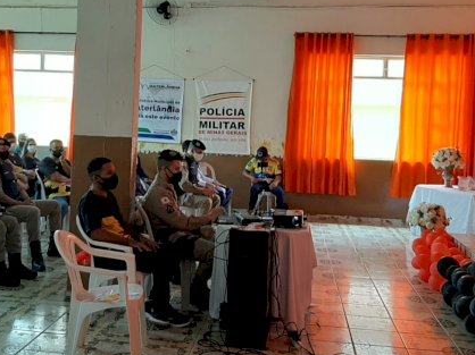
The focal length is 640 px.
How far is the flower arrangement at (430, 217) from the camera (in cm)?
579.3
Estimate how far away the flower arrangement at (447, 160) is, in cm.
707.4
